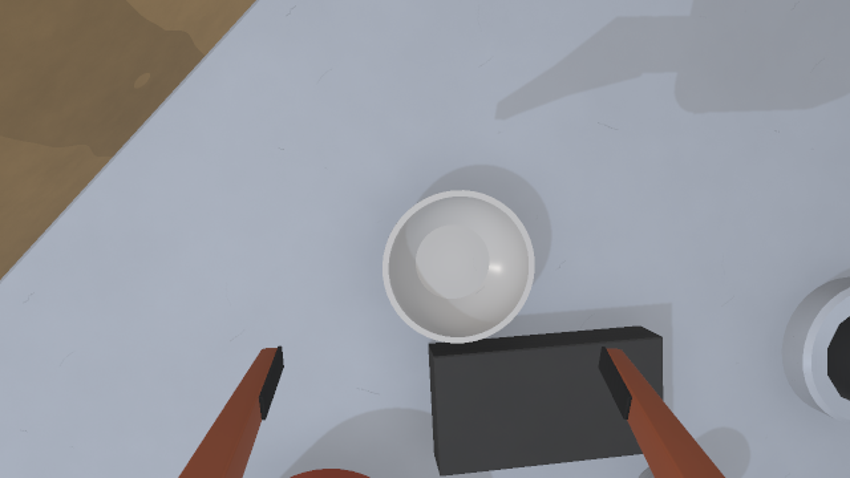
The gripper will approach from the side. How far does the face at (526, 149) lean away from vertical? 90°
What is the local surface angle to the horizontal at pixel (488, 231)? 37°
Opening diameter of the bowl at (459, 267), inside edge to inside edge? 3.0 inches
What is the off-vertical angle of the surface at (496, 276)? 54°
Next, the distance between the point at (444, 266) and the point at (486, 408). 3.2 inches
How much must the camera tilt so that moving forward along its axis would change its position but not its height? 82°
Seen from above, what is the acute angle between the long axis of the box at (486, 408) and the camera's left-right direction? 3°
